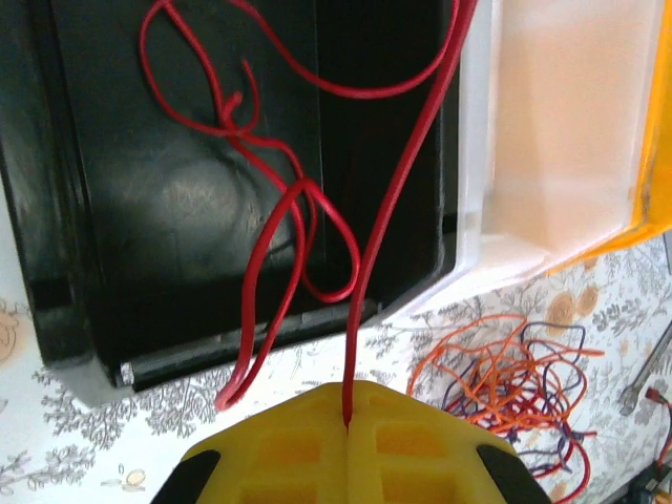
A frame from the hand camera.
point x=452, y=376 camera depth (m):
0.279
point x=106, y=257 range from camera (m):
0.153
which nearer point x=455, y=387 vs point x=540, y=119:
point x=540, y=119
